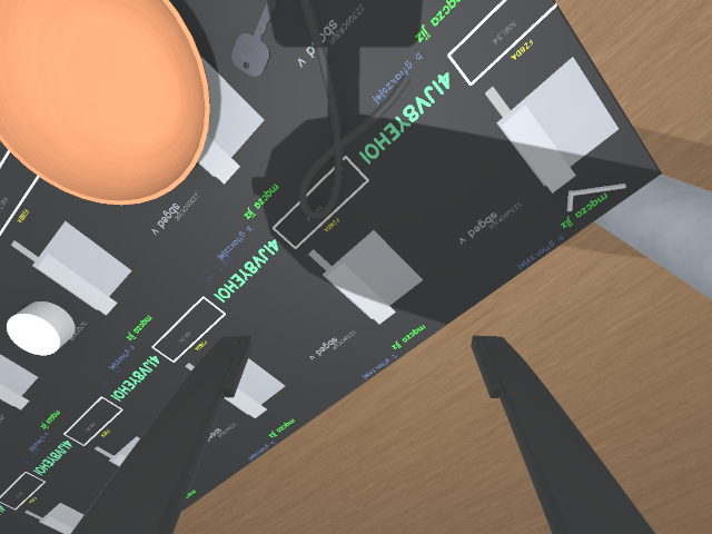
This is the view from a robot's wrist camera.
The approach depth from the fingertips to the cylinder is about 0.18 metres.
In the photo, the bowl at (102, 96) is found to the left of the gripper.
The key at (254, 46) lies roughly 0.23 metres from the fingertips.
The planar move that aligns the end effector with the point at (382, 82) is 0.01 metres right and 0.06 metres up.
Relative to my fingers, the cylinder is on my left.
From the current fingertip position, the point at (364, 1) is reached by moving 0.00 metres right, 0.11 metres up and 0.21 metres forward.
